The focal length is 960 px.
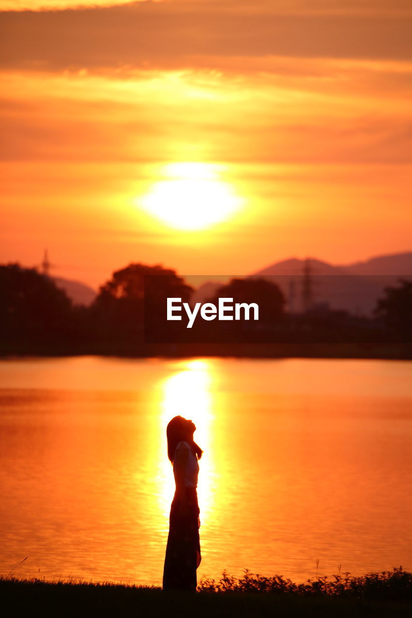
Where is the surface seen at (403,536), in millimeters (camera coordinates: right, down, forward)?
(4031, 4658, 19688)

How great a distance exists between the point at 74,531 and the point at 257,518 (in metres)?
4.42

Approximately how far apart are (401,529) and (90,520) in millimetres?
6665

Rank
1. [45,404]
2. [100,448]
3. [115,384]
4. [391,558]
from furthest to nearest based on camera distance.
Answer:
[115,384] > [45,404] > [100,448] > [391,558]

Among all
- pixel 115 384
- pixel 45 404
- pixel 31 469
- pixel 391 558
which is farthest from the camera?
pixel 115 384

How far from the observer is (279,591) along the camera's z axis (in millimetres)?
11484

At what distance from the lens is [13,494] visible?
2381 cm

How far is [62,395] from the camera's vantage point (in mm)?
62000

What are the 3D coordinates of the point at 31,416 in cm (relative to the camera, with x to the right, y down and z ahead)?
(-849, 524, 4672)

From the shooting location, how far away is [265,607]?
9.70 metres

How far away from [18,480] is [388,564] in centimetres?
1233

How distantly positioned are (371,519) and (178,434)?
471 inches

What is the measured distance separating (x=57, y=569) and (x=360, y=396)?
2054 inches

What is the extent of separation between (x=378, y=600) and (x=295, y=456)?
2309cm

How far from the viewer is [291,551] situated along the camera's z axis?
60.2 ft

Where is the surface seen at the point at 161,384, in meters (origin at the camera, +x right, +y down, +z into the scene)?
(-3.58, 6.02, 76.69)

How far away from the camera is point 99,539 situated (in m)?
18.9

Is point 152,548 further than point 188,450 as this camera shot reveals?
Yes

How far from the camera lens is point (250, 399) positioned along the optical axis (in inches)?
2472

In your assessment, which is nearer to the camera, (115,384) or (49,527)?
(49,527)

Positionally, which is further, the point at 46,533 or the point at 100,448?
the point at 100,448

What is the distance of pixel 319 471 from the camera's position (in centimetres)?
2991

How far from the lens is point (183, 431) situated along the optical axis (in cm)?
1094
